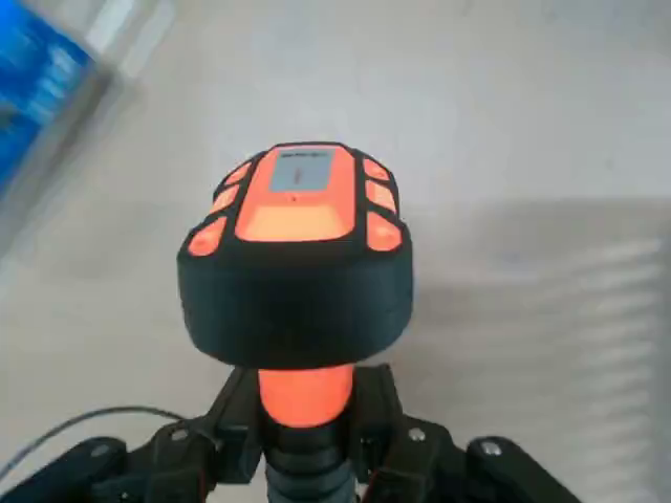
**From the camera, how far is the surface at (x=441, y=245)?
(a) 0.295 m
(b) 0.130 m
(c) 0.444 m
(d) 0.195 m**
(a) 0.295 m

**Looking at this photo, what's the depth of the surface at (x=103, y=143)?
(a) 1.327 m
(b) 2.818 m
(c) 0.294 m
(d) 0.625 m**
(c) 0.294 m

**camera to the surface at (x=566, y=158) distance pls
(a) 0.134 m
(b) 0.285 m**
(b) 0.285 m

